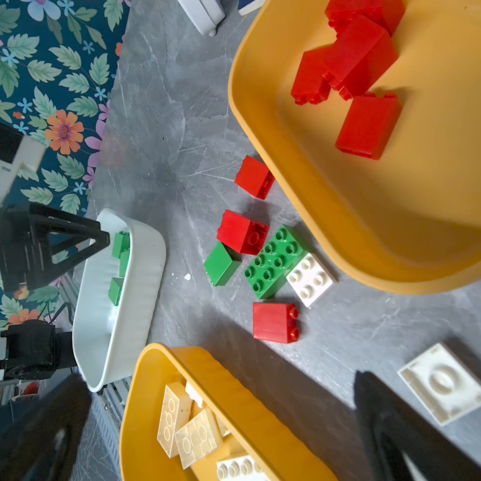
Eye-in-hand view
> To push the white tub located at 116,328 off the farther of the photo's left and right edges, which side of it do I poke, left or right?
left
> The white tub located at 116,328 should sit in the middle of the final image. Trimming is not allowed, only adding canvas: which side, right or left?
left
